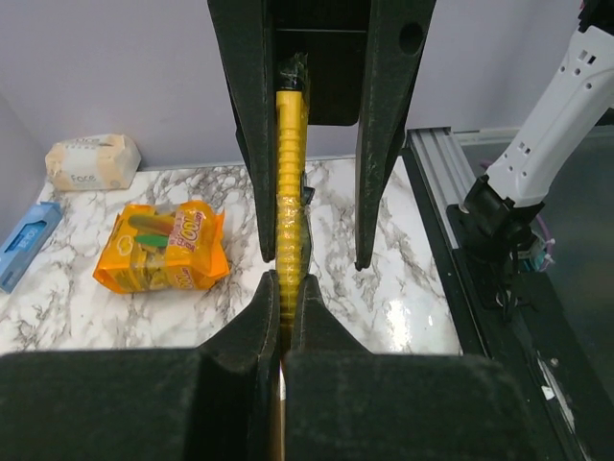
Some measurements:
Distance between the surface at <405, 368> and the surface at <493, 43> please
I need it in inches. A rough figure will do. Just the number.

31

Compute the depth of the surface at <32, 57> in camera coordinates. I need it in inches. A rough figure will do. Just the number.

24

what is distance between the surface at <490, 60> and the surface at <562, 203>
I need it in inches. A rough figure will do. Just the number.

11

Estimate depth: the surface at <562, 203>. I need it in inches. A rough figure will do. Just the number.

26

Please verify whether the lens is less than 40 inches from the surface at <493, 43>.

Yes.

